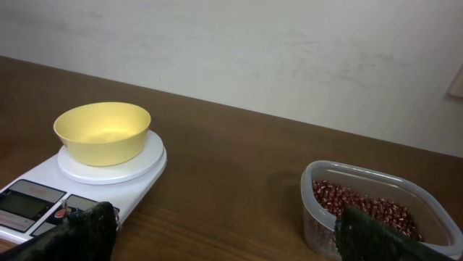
(1) For a narrow frame that holds only half the photo, left or right, which half should go in so the part of the scale located at (61, 180) is included?
Solution: Left.
(2) From the middle of the image, which direction, right or left, should a sideways sweep go so that it meets the bowl located at (100, 129) on its way to the border?
Solution: Left.
(3) Which way must the camera pan, left or right, for the bowl located at (100, 129) to leave the frame without ever passing the middle?
Solution: Right.
